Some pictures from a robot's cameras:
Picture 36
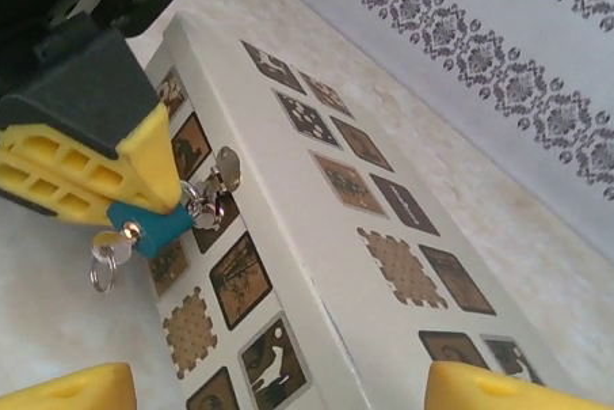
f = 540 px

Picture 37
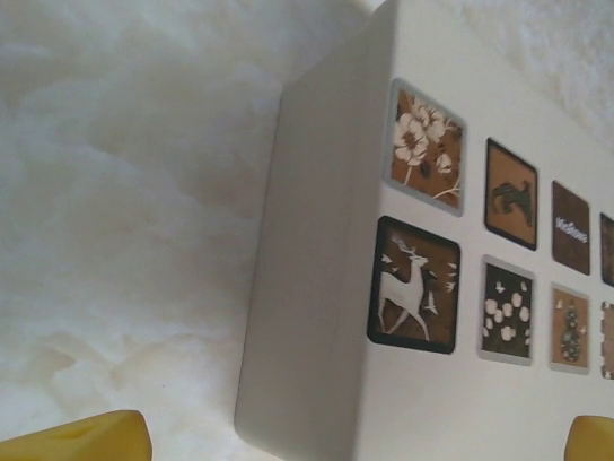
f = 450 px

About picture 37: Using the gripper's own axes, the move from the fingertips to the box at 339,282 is 0.6 cm to the left, 0.7 cm up and 5.9 cm forward.
